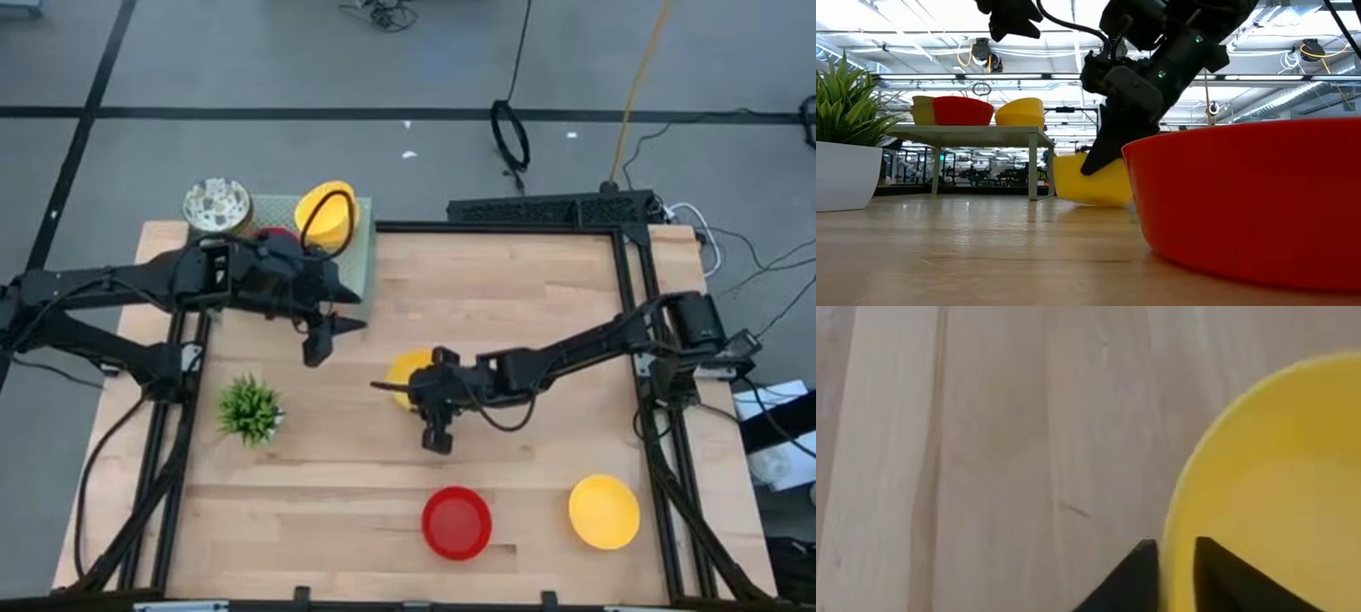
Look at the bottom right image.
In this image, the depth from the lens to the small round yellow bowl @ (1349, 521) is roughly 13 cm.
